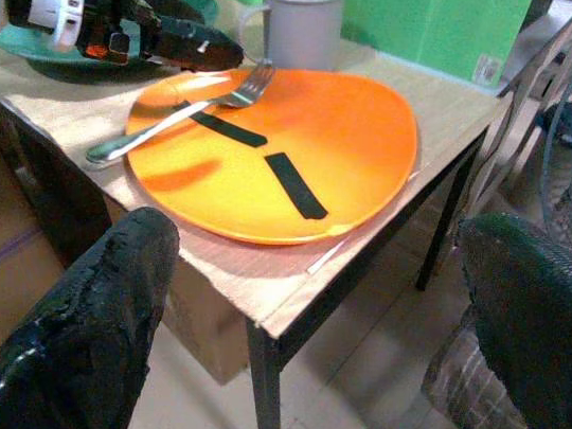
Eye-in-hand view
<question>From where this photo was taken, how far away is point (125, 182)? Tell me briefly.</question>
<answer>Roughly 31.1 cm from the viewpoint.</answer>
<question>From where this photo was taken, how far away is point (38, 246)? Tell me briefly.</question>
<answer>Roughly 88.6 cm from the viewpoint.</answer>
<question>From where this photo was taken, how far away is point (530, 373)? Tell me briefly.</question>
<answer>Roughly 7.4 cm from the viewpoint.</answer>
<question>From where this photo was taken, how far away is point (393, 181)? Tell me briefly.</question>
<answer>Roughly 30.8 cm from the viewpoint.</answer>
<question>From where this photo was taken, how far away is point (220, 286)? Tell me briefly.</question>
<answer>Roughly 25.7 cm from the viewpoint.</answer>
<question>From where this photo was taken, how far away is point (352, 210)? Tell me briefly.</question>
<answer>Roughly 28.8 cm from the viewpoint.</answer>
<question>Can you estimate how far point (352, 210) is from point (220, 286)? Tell me briefly.</question>
<answer>roughly 10.0 cm</answer>
